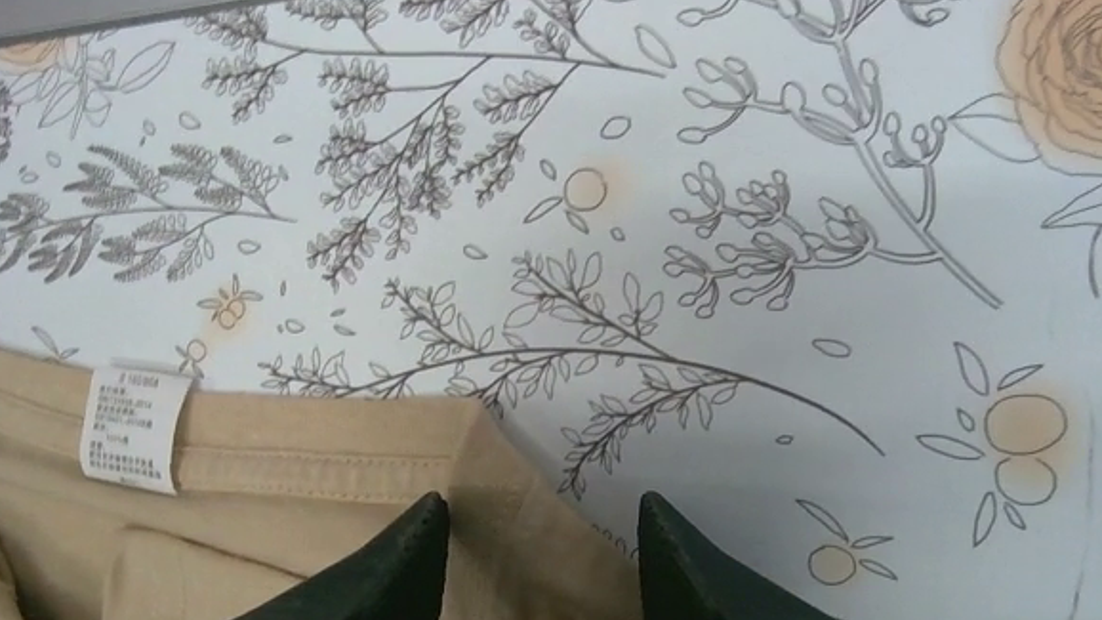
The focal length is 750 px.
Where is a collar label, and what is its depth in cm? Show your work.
Location: (138, 428)
Edges: (125, 483), (141, 369)
Span in the image = √((141 - 125)² + (483 - 369)²) = 115 px
True span ≈ 3.1 cm
Depth = focal length · true span / span in the image = 750 · 3.1 / 115 = 20.2 cm
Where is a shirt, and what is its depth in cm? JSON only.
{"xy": [283, 519], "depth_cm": 18.1}
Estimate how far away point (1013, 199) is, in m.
0.131
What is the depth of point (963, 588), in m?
0.137
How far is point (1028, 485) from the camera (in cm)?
13.2
